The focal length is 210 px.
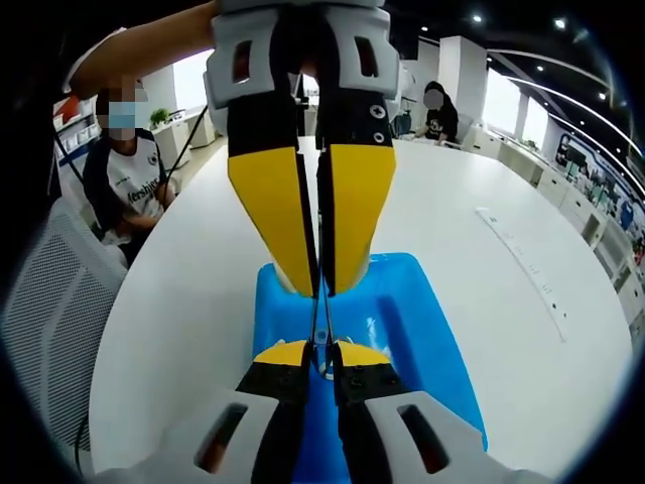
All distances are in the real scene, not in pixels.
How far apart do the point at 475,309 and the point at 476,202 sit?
276 millimetres

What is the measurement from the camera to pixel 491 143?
2.011 m

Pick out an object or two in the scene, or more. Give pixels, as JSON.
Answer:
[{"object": "tweezers", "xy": [330, 322]}]

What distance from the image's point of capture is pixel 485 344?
0.482ft

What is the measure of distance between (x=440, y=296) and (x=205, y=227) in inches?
12.20

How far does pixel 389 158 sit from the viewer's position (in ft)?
0.198

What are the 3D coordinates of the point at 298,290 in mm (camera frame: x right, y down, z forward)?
(-8, 14, 68)

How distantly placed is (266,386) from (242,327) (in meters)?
0.117

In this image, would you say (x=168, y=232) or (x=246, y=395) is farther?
(x=168, y=232)

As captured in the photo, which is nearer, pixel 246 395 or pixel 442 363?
pixel 246 395

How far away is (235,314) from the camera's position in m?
0.176

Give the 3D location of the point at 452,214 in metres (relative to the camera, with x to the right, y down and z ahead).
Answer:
(0.213, -0.054, 0.309)

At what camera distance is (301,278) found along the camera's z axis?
67 mm

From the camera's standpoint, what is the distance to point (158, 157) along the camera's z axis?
609mm

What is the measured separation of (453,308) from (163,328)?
289mm

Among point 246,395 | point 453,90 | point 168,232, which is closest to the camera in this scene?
point 246,395

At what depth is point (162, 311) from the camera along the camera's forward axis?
16.7 centimetres

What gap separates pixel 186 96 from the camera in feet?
9.585
